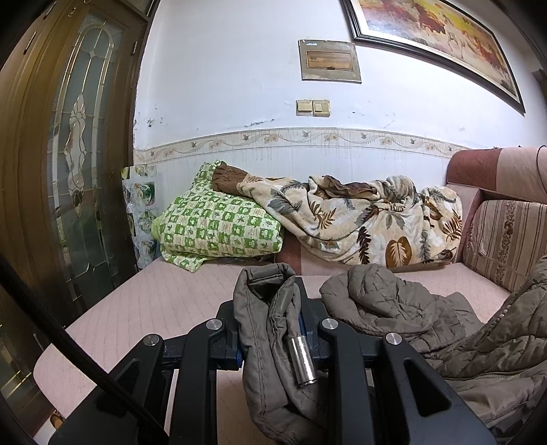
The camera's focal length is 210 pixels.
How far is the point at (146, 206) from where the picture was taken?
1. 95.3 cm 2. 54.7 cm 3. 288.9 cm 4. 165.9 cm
1
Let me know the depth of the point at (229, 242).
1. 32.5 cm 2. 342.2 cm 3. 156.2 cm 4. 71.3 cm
4
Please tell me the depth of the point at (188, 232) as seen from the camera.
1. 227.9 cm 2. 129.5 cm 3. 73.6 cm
3
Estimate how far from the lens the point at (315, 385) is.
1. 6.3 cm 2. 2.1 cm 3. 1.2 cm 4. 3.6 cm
1
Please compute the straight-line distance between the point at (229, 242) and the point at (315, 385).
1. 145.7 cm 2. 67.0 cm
2
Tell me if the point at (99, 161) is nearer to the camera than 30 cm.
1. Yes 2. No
2
